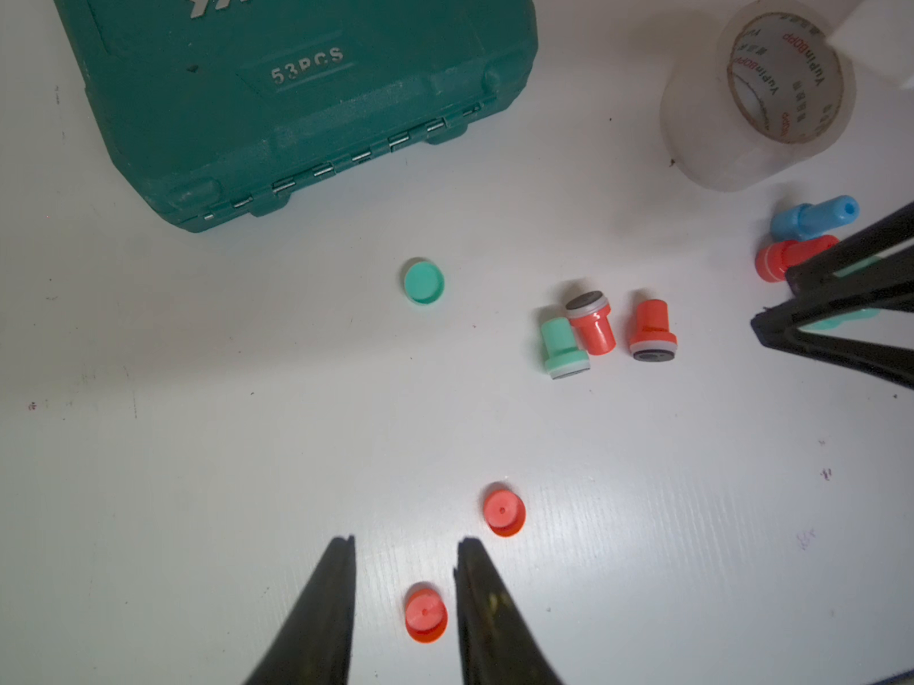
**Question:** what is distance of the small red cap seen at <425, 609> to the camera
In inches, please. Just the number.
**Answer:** 9.4

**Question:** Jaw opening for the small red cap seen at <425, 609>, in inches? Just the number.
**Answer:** 1.0

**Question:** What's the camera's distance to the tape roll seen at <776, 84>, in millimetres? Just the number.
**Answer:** 272

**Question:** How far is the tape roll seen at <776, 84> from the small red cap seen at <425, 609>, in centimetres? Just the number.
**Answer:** 41.5

